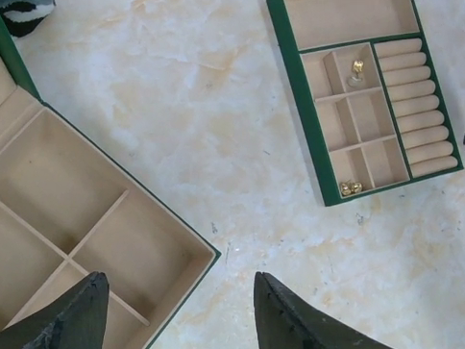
Quick one: depth of the green box at x=54, y=179? 342 millimetres or so.
left or right for the green box at x=54, y=179 The answer is left.
